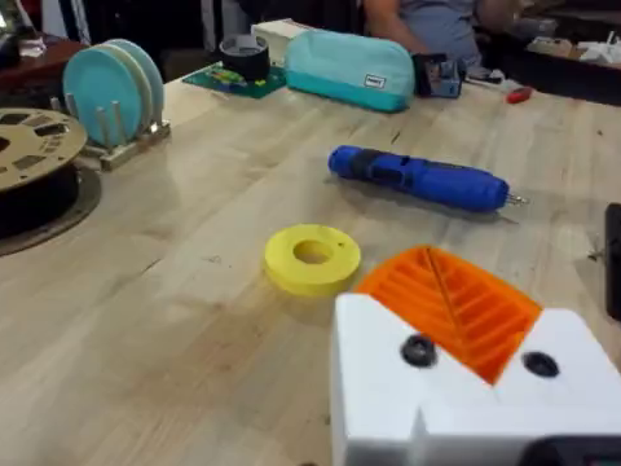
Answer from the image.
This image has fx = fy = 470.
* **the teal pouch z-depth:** 76 centimeters
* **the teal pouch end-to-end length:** 22 centimeters
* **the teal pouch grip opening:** 10 centimeters
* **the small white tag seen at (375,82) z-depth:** 75 centimeters
